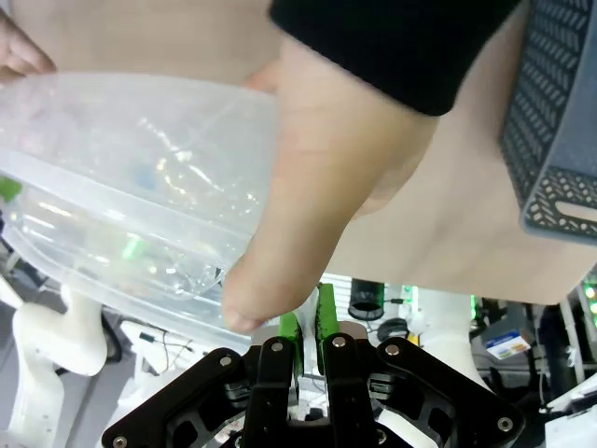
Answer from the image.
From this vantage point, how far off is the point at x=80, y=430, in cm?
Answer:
224.9
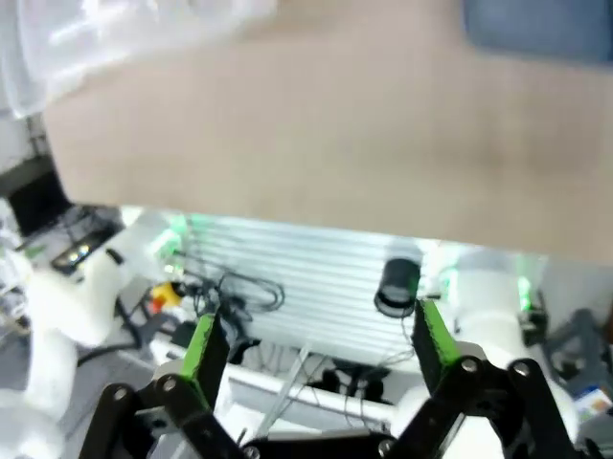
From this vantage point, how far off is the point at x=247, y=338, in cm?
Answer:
99.8
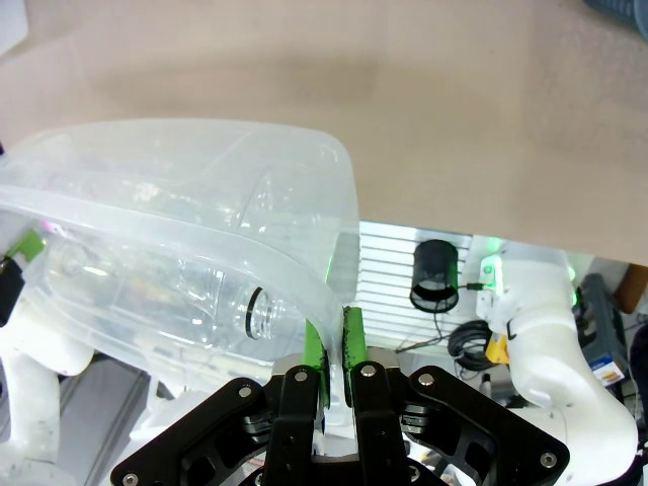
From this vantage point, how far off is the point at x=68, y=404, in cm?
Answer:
259.9
